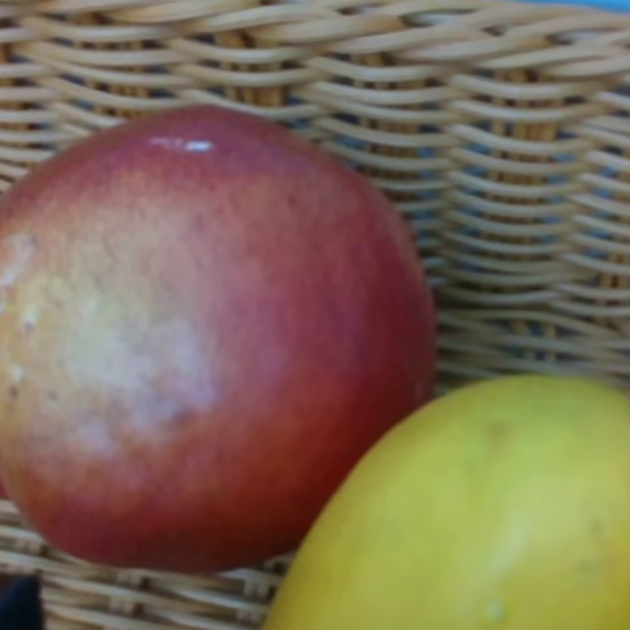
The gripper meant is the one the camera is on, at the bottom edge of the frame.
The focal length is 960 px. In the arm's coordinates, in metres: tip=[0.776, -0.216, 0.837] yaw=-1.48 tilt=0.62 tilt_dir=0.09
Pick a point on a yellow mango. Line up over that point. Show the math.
Yellow mango: at (491, 573)
Going straight down, the gripper lands at: (372, 610)
Gap right in the image ≈ 0.011 m
Gap up in the image ≈ 0.005 m
Image right, in the arm's axes = (cos(yaw), sin(yaw)) = (cos(-1.48), sin(-1.48)) = (0.091, -0.996)
Image up, in the arm's axes = (-sin(yaw), cos(yaw)) = (0.996, 0.091)
Move = gap right × image right + gap up × image up = 0.011 × (0.091, -0.996) + 0.005 × (0.996, 0.091) = (0.006, -0.011) m
Goal = tip + move = (0.776, -0.216) + (0.006, -0.011) = (0.782, -0.227) m
Distance to move = √(0.006² + (-0.011)²) = 0.013 m
Lined up to begin with (within 0.02 m)? 0.013 < 0.02, so yes
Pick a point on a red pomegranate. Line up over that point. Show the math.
Red pomegranate: at (181, 335)
Going straight down, the gripper lands at: (372, 610)
Gap right in the image ≈ -0.026 m
Gap up in the image ≈ 0.037 m
Image right, in the arm's axes = (cos(yaw), sin(yaw)) = (cos(-1.48), sin(-1.48)) = (0.091, -0.996)
Image up, in the arm's axes = (-sin(yaw), cos(yaw)) = (0.996, 0.091)
Move = gap right × image right + gap up × image up = -0.026 × (0.091, -0.996) + 0.037 × (0.996, 0.091) = (0.034, 0.029) m
Goal = tip + move = (0.776, -0.216) + (0.034, 0.029) = (0.810, -0.187) m
Distance to move = √(0.034² + 0.029²) = 0.045 m
Lined up to begin with (within 0.02 m)? 0.045 ≥ 0.02, so no
